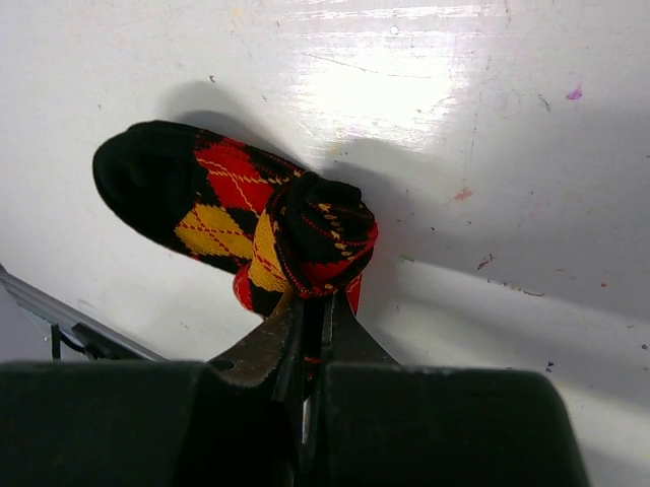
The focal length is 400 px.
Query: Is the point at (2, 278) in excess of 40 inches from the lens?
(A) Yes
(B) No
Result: B
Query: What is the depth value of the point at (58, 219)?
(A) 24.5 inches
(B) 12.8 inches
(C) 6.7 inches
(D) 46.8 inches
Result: B
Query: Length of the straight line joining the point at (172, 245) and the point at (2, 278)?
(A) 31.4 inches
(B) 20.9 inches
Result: B
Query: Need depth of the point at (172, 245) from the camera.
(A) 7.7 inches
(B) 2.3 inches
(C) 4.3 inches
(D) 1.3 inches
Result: A
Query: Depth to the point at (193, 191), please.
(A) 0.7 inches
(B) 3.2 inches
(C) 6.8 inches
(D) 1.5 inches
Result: C
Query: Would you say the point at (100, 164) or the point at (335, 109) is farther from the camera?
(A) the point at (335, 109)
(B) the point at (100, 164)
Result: B
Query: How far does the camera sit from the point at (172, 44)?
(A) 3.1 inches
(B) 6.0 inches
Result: B
